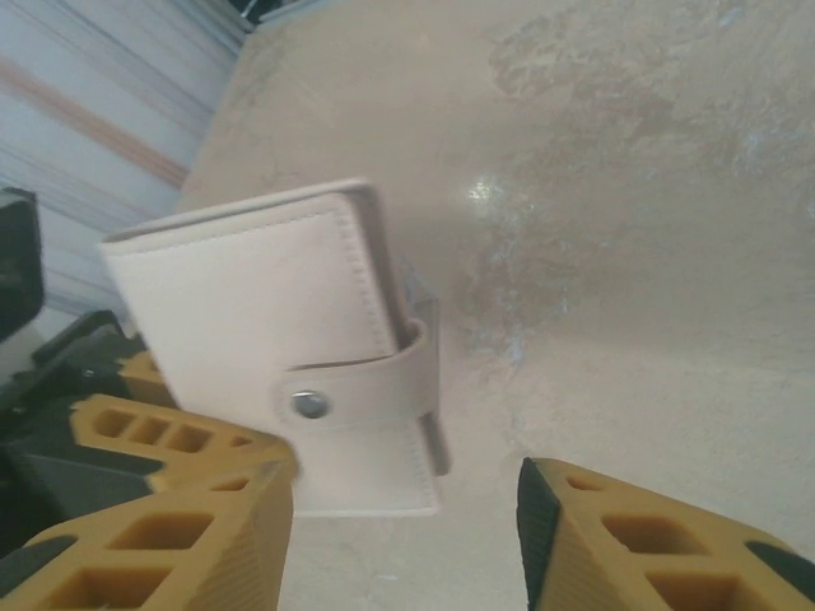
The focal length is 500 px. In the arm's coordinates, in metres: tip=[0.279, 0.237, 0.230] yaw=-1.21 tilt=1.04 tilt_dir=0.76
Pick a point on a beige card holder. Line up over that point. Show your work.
Beige card holder: at (282, 330)
Spot straight below the gripper: (641, 523)
Gap right in the picture ≈ -0.041 m
Gap up in the picture ≈ 0.040 m
Picture right, in the arm's axes = (cos(yaw), sin(yaw)) = (cos(-1.21), sin(-1.21)) = (0.353, -0.936)
Picture up, in the arm's axes = (-sin(yaw), cos(yaw)) = (0.936, 0.353)
Move = gap right · picture right + gap up · picture up = -0.041 · (0.353, -0.936) + 0.040 · (0.936, 0.353) = (0.023, 0.052) m
Target = tip + move = (0.279, 0.237) + (0.023, 0.052) = (0.302, 0.289) m
Length of the move = √(0.023² + 0.052²) = 0.057 m
Already lined up (within 0.02 m)? 0.057 ≥ 0.02, so no
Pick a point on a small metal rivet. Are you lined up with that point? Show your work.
Small metal rivet: at (310, 404)
Spot straight below the gripper: (641, 523)
Gap right in the picture ≈ -0.042 m
Gap up in the picture ≈ 0.023 m
Picture right, in the arm's axes = (cos(yaw), sin(yaw)) = (cos(-1.21), sin(-1.21)) = (0.353, -0.936)
Picture up, in the arm's axes = (-sin(yaw), cos(yaw)) = (0.936, 0.353)
Move = gap right · picture right + gap up · picture up = -0.042 · (0.353, -0.936) + 0.023 · (0.936, 0.353) = (0.007, 0.047) m
Target = tip + move = (0.279, 0.237) + (0.007, 0.047) = (0.286, 0.284) m
Length of the move = √(0.007² + 0.047²) = 0.048 m
Lined up (within 0.02 m)? 0.048 ≥ 0.02, so no
